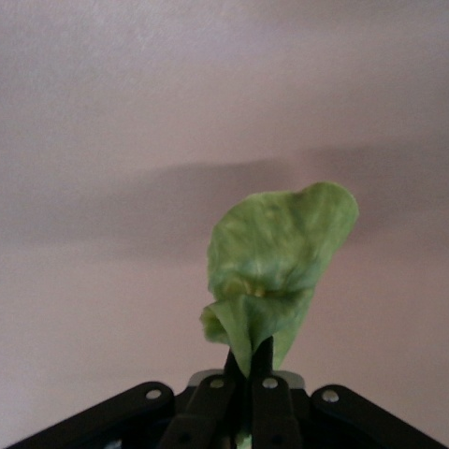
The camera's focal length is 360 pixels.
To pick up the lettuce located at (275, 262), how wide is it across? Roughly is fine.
5 centimeters
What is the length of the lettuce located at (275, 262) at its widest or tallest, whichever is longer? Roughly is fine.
8 centimeters
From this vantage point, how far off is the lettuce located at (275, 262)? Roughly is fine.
16 centimeters
